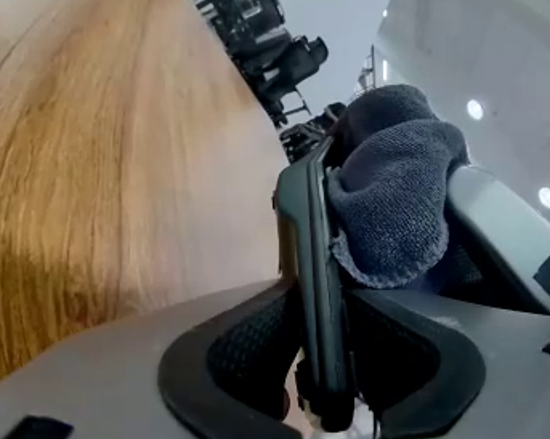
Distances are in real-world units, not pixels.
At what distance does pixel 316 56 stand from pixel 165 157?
2.108 m

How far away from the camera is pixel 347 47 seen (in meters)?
3.643

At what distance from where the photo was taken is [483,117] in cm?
421.6

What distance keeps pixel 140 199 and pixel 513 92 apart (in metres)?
6.185

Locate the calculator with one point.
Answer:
(313,266)

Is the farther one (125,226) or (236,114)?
(236,114)

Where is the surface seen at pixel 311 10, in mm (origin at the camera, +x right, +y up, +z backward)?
(458, 3038, -2683)

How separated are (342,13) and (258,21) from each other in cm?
157.4

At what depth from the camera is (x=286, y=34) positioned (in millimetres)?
2878

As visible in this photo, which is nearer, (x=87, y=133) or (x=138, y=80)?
(x=87, y=133)

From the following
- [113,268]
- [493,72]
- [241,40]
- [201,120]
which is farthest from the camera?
[493,72]

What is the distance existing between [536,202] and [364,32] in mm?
5572

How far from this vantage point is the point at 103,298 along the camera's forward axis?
12.1 centimetres

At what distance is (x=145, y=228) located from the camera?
17.1 centimetres

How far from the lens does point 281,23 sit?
251.8 cm

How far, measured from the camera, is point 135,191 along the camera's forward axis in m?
0.174

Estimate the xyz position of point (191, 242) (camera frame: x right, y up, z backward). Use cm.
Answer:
(-7.4, -2.2, -22.0)

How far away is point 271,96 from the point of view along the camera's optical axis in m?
2.078
